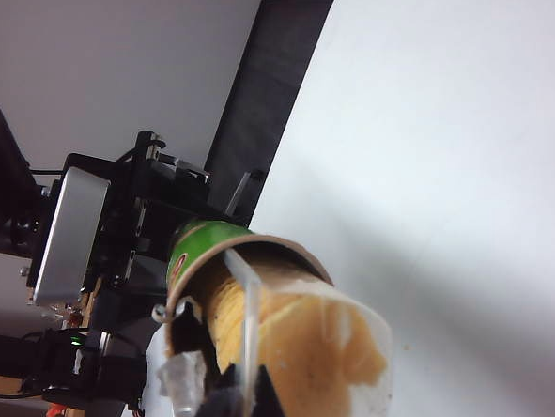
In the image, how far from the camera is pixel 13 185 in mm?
298

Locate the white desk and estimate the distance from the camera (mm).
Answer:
(450,170), 297 mm

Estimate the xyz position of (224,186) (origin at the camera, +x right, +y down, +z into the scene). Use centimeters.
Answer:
(-35.7, -15.0, 290.4)

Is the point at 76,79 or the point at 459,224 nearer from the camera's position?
the point at 459,224

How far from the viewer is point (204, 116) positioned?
3183 millimetres

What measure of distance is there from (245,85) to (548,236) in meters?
3.022

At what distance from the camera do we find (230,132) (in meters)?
3.130

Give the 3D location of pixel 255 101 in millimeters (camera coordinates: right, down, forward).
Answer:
(-140, -691, 2766)

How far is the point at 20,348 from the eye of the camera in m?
0.523

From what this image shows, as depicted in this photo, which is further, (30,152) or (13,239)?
(30,152)

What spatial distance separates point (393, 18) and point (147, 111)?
112.27 inches

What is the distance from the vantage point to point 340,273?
15.12 inches

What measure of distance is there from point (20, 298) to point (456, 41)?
3.453 metres

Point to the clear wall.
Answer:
(330, 358)

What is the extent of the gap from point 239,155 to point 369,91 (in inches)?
94.31

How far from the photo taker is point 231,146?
3018mm

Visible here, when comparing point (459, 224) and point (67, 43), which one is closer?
point (459, 224)

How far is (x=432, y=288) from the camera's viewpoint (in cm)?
28.3

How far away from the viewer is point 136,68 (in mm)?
2909
